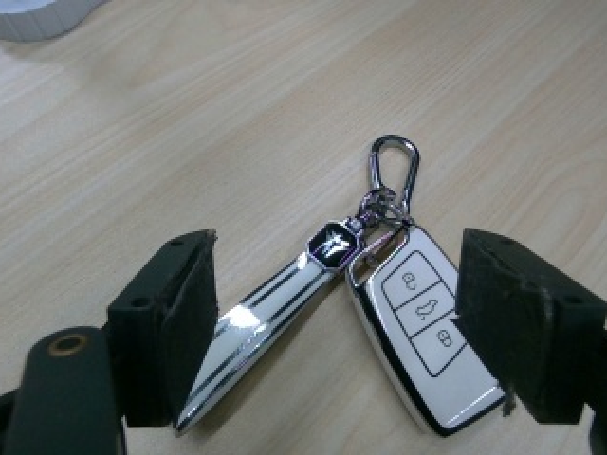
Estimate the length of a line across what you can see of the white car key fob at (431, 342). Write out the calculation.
True size ≈ 5.8 cm
Edge pixels: (390, 256), (469, 422)
Size in pixels = √((469 - 390)² + (422 - 256)²) = 184 px
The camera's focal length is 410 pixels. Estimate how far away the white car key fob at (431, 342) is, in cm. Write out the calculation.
Depth = focal length × true size / size in pixels = 410 × 5.8 / 184 = 12.9 cm
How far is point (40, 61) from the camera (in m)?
0.198
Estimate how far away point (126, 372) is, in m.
0.068
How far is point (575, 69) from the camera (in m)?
0.215
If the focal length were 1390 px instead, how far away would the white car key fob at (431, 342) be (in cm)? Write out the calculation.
Depth = focal length × true size / size in pixels = 1390 × 5.8 / 184 = 43.8 cm
